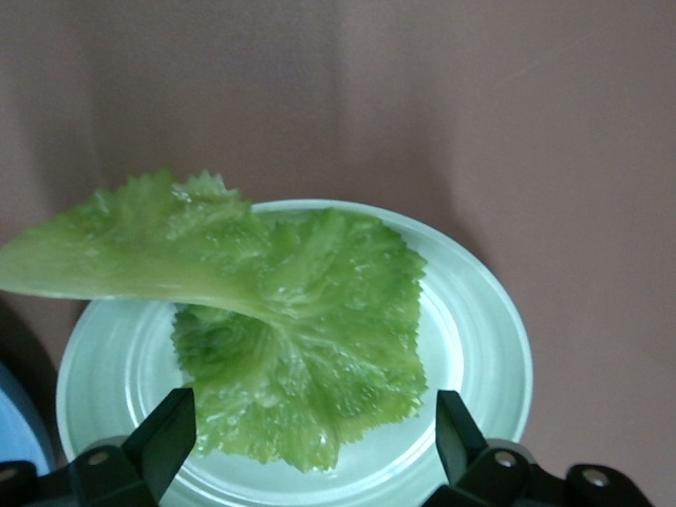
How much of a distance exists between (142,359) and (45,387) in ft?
0.18

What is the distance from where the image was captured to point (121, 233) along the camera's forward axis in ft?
0.39

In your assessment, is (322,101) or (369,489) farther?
(369,489)

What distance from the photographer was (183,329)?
166 millimetres

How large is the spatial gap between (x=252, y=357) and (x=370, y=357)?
0.05 meters

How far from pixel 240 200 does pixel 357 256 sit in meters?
0.05

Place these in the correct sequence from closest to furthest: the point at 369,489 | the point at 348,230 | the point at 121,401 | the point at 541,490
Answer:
the point at 541,490
the point at 348,230
the point at 121,401
the point at 369,489

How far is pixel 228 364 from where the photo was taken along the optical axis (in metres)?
0.17

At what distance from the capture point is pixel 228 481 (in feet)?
0.67

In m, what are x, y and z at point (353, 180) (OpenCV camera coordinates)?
(0.005, -0.032, 0.168)

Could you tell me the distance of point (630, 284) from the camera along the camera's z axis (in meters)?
0.20

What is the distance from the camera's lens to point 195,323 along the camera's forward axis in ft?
0.54

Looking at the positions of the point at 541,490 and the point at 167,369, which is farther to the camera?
the point at 167,369

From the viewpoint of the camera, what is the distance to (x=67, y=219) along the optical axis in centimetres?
11.6

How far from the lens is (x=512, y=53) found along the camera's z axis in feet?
0.52

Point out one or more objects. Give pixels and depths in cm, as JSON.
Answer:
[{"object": "plate", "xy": [485, 338], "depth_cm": 18.6}, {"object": "leaf", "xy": [296, 338], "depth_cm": 16.4}]

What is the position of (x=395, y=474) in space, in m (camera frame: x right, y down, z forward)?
(0.028, 0.114, 0.214)

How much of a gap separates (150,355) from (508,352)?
0.511 ft
